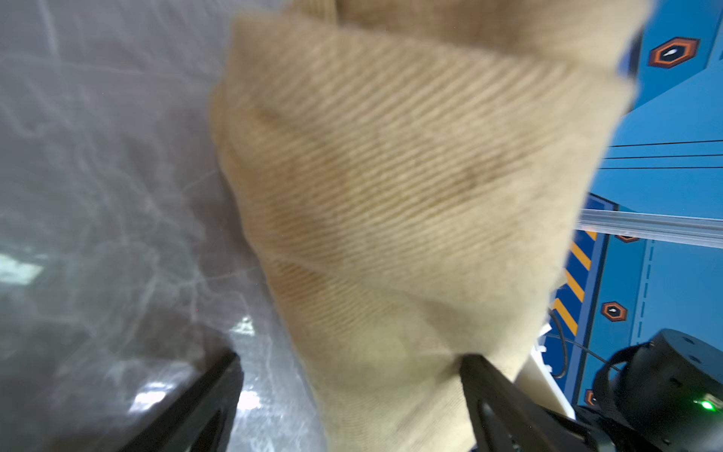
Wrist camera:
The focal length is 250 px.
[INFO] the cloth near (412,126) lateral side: right
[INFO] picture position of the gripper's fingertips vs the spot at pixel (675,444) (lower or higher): higher
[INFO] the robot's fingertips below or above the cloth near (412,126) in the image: below
